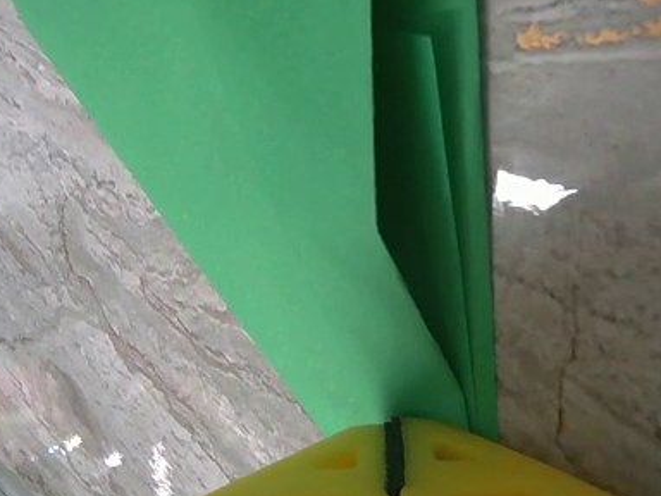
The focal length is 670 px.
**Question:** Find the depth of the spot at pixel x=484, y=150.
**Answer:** ~68 mm

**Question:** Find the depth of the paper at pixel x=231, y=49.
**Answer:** ~87 mm

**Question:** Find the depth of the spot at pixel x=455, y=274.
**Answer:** ~76 mm

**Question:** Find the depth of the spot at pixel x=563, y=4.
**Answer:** ~56 mm

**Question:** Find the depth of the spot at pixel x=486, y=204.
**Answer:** ~71 mm

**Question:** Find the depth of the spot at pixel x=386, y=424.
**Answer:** ~89 mm

